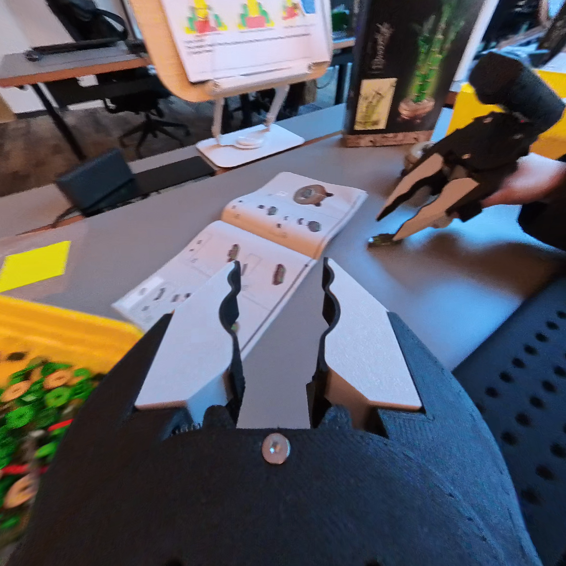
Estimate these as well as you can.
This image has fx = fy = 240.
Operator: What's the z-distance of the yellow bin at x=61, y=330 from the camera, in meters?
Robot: 0.180 meters.
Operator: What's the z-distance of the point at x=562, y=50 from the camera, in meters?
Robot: 0.841 meters.
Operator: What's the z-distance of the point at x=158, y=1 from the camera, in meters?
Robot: 0.334 meters.
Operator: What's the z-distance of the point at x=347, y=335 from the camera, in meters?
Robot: 0.082 meters.
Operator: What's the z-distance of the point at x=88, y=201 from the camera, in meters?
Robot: 0.421 meters.
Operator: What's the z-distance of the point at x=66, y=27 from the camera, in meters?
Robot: 1.574 meters.
